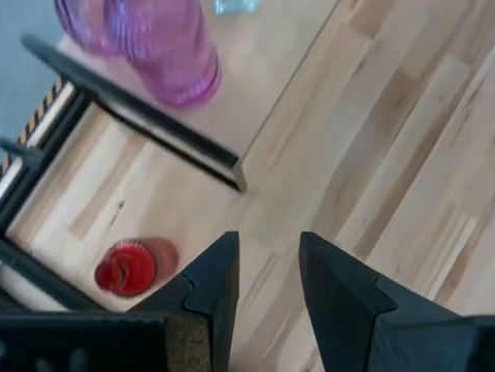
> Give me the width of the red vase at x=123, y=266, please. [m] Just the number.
0.051
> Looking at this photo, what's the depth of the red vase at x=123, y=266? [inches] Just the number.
12.0
